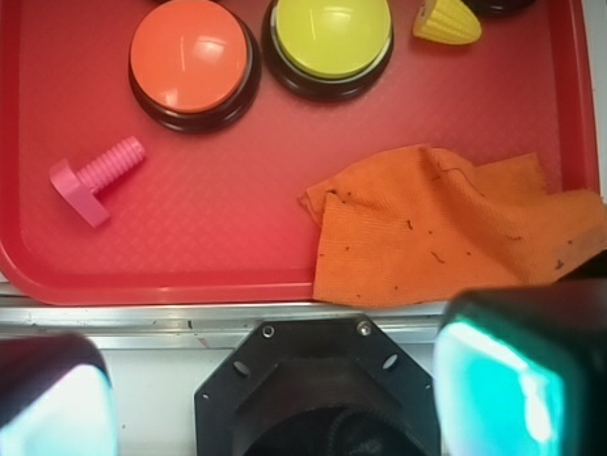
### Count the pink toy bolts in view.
There is one pink toy bolt.

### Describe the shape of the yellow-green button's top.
Round and domed

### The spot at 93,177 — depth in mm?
253 mm

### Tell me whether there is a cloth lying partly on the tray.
Yes, an orange cloth lies partly on the tray.

